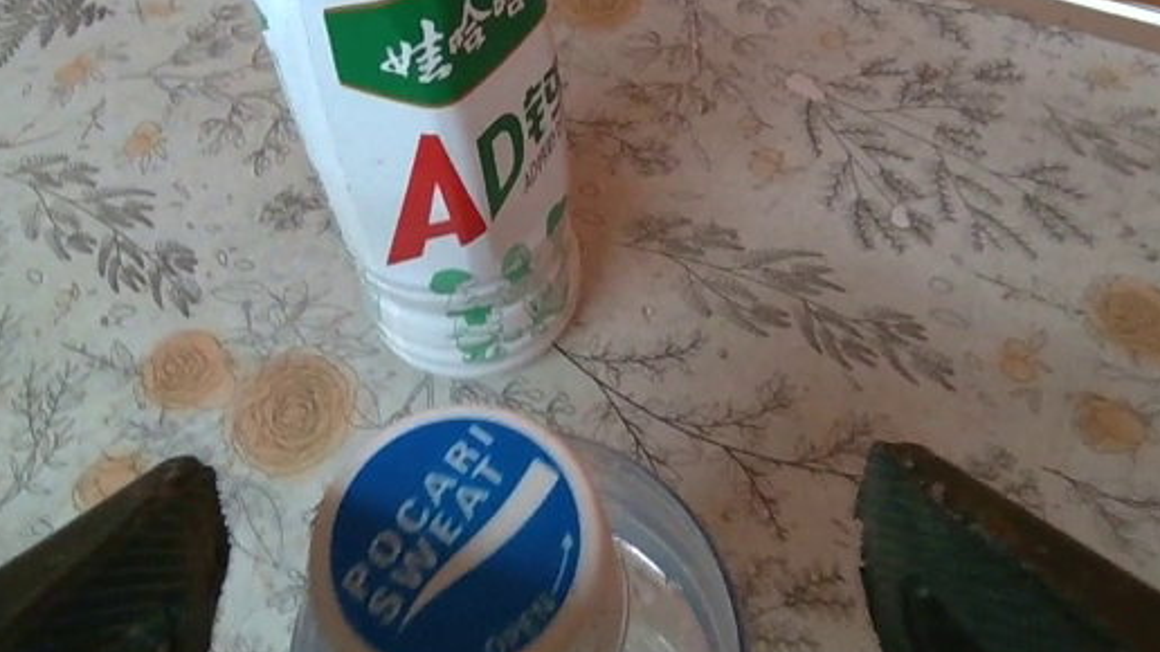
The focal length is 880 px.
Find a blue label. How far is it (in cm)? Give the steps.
Location: (459, 520)
Opposite edges: (331, 546), (576, 546)
Apparent size = 576 - 331 = 245 px
Real size ~ 2.2 cm
Depth = focal length * real size / apparent size = 880 * 2.2 / 245 = 7.9 cm
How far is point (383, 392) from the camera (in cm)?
26.6
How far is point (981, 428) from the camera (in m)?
0.245
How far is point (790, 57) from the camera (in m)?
0.335
